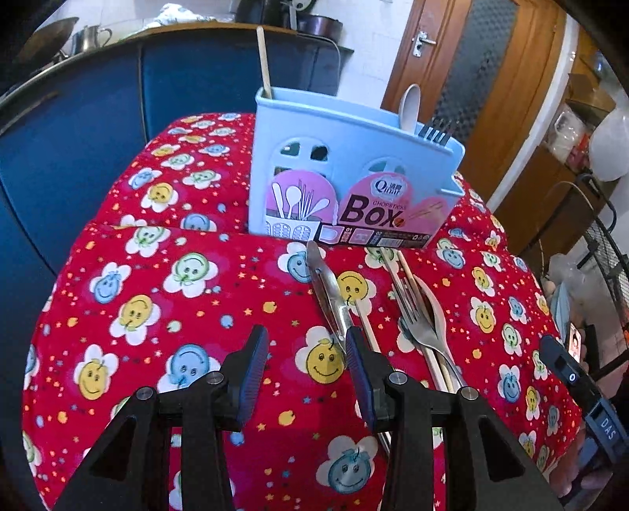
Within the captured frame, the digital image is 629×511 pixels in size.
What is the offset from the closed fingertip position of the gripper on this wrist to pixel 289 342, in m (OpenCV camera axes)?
(-0.013, 0.012, 0.019)

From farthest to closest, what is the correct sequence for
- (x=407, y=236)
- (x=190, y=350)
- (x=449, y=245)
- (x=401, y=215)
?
(x=449, y=245) > (x=407, y=236) > (x=401, y=215) > (x=190, y=350)

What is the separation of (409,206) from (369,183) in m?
0.047

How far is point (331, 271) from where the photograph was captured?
172 mm

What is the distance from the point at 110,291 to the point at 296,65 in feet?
3.512

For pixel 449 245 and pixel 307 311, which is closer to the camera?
pixel 307 311

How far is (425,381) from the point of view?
14.3 cm

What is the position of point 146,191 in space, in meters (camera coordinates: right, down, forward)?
(-0.173, -0.083, 0.206)

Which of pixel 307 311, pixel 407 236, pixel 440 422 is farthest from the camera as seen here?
pixel 407 236

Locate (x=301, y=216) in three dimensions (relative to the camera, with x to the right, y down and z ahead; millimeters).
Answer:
(-6, -40, 182)

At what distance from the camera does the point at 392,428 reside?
0.207ft

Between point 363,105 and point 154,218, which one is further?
point 154,218

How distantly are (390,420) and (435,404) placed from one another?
16mm

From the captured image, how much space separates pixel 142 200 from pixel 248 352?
0.698 ft

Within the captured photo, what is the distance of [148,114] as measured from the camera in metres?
0.402

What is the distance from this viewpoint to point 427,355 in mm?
152

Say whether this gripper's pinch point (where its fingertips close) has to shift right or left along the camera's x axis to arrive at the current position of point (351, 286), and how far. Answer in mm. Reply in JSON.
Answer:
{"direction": "right", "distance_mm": 33}

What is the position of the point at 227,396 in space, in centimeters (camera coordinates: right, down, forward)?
(-2.6, 4.1, 6.8)

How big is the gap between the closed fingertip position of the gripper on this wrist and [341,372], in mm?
38

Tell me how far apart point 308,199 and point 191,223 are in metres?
0.119

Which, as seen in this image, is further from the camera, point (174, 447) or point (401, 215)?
point (401, 215)

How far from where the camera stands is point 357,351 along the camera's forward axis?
0.310ft

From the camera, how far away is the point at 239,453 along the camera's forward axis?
10.2 cm

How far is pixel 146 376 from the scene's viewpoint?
0.115m

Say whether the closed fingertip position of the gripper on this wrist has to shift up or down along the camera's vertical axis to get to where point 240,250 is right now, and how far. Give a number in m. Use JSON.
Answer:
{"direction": "up", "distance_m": 0.049}

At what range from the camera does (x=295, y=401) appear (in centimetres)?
12.7

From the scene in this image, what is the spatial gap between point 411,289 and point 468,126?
1424 mm
